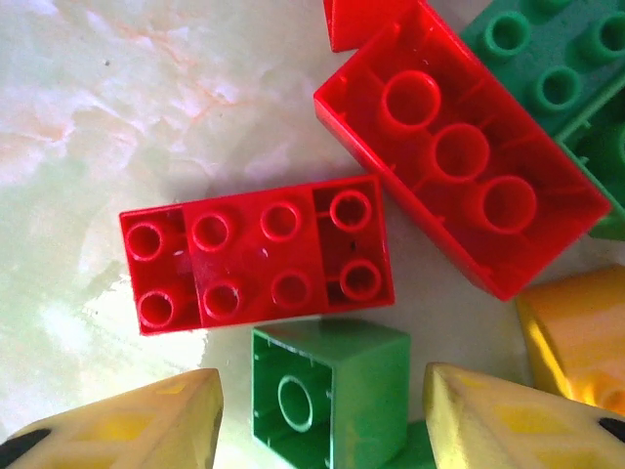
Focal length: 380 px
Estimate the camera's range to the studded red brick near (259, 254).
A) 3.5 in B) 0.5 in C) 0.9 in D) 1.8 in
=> A)
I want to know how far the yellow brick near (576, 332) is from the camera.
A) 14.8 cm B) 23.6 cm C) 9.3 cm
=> C)
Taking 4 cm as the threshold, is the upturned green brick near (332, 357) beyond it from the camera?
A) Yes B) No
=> A)
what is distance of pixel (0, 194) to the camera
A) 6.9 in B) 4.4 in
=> B)
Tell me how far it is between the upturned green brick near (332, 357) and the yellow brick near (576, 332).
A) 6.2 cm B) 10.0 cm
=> A)
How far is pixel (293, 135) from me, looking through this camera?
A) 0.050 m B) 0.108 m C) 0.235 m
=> B)
